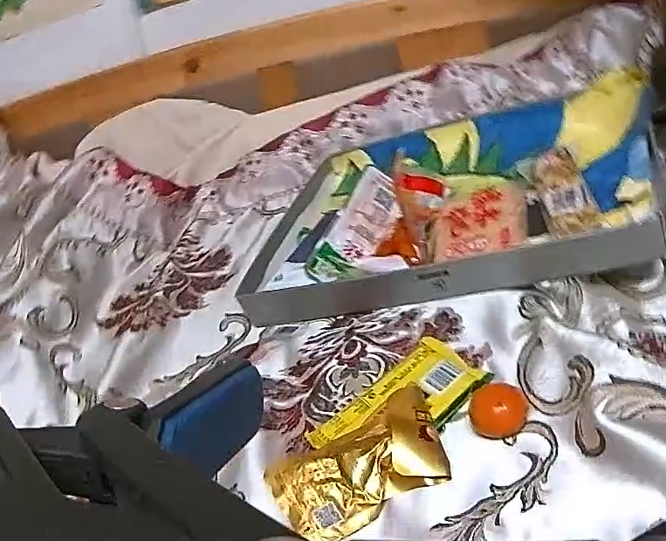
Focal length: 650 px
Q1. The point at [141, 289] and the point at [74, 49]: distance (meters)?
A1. It's about 0.446 m.

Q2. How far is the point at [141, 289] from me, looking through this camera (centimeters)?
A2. 68.2 cm.

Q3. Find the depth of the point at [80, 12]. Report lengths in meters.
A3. Roughly 0.871 m from the viewpoint.

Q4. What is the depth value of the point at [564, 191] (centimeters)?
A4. Close to 46.3 cm.

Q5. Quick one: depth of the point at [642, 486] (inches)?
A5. I'd estimate 10.7 in.

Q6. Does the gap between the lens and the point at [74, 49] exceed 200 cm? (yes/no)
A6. No

